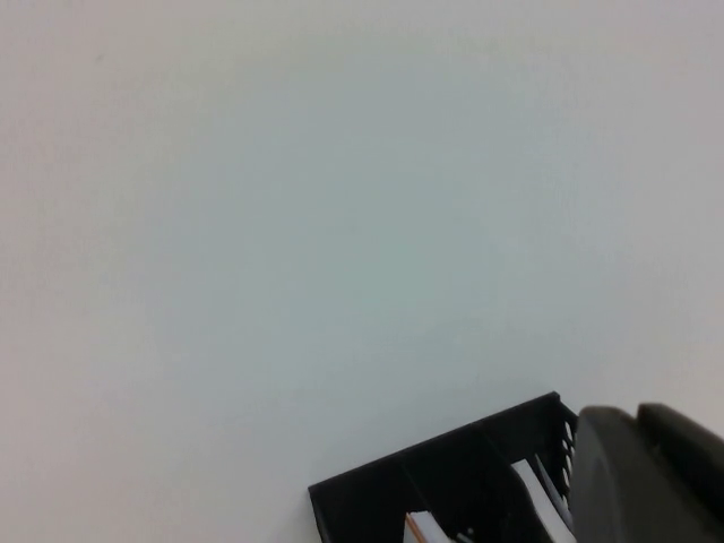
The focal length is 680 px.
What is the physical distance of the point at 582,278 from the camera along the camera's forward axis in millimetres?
625

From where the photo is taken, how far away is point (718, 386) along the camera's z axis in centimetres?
74.6

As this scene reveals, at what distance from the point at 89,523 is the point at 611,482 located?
539 mm

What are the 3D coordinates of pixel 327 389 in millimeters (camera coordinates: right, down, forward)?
(-25, 92, 575)

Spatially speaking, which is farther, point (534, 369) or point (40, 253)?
point (534, 369)

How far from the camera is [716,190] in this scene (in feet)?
2.100

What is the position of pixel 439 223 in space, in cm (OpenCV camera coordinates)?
(6.7, -4.7, 55.9)

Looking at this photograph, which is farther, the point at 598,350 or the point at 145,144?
the point at 598,350

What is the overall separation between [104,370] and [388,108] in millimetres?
287

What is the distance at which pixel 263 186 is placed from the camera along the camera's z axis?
0.506 meters

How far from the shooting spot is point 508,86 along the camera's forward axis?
1.772ft

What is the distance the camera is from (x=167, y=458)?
54.3cm

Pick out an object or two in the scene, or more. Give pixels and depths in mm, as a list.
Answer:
- white table (283, 226): 520 mm

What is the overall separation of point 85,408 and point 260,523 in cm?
19.0

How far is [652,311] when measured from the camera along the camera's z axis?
0.668 m

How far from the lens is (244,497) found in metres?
0.584

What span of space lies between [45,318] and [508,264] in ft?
1.211
